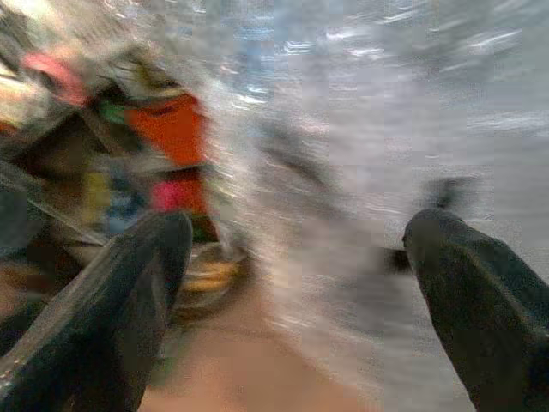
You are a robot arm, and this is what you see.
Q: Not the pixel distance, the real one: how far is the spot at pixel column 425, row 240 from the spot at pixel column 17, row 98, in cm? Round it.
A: Roughly 115 centimeters.
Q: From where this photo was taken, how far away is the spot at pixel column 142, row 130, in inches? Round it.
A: Roughly 36 inches.
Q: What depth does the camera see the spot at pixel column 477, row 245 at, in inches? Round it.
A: Roughly 3 inches.
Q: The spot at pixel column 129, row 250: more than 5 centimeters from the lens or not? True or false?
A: True.
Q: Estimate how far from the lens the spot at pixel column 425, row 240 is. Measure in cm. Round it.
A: Roughly 9 centimeters.
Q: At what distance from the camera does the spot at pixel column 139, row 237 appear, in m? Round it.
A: Roughly 0.08 meters.
